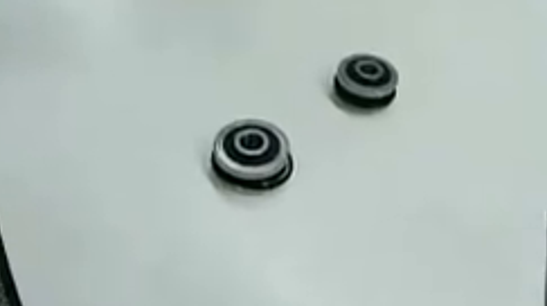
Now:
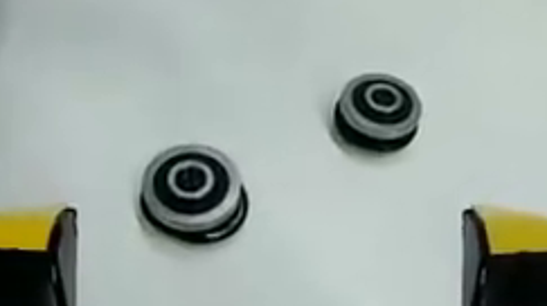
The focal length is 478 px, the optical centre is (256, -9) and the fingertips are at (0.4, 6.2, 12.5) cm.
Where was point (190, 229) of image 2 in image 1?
[254, 177]
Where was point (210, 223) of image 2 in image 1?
[269, 173]
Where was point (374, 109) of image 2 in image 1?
[364, 77]
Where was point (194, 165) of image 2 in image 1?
[253, 132]
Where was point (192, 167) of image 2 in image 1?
[251, 133]
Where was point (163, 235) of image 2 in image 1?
[230, 186]
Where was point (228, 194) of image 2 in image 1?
[280, 150]
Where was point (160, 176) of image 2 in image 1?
[229, 141]
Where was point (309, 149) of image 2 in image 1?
[317, 111]
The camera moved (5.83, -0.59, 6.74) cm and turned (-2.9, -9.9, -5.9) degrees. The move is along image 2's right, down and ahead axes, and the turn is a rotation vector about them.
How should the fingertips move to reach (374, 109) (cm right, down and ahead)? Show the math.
Match in image 1: (364, 77)
Lens distortion: small
With the camera's turn undone = (364, 77) rotated by (2.9, 9.9, 5.9) degrees = (445, 72)
Disparity in x = 445 − 374 = 71 px
Pixels from centre = 445 − 256 = 189 px
Depth = (focal length × move right − pixels from centre × move ahead) / disparity = (478 × 5.83 − 189 × 6.74) / 71 = (2786.74 − 1273.86) / 71 = 1512.88 / 71 = 21.3 cm
Right of the camera ≈ 5.6 cm
Down from the camera ≈ 5.5 cm
Offset = (right, down, depth) − fingertips = (5.6, 5.5, 21.3) − (0.4, 6.2, 12.5) = (5.2, -0.7, 8.8) cm
Would the fingertips close on that exact spot? no
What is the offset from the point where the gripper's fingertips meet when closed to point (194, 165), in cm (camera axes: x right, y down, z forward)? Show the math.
Match in image 1: (253, 132)
Lens distortion: small
With the camera's turn undone = (253, 132) rotated by (2.9, 9.9, 5.9) degrees = (322, 111)
Disparity in x = 322 − 194 = 128 px
Pixels from centre = 322 − 256 = 66 px
Depth = (focal length × move right − pixels from centre × move ahead) / disparity = (478 × 5.83 − 66 × 6.74) / 128 = (2786.74 − 444.84) / 128 = 2341.9 / 128 = 18.3 cm
Right of the camera ≈ -2.5 cm
Down from the camera ≈ 7.0 cm
Offset = (right, down, depth) − fingertips = (-2.5, 7.0, 18.3) − (0.4, 6.2, 12.5) = (-2.9, 0.8, 5.8) cm
Would the fingertips close on that exact spot? no
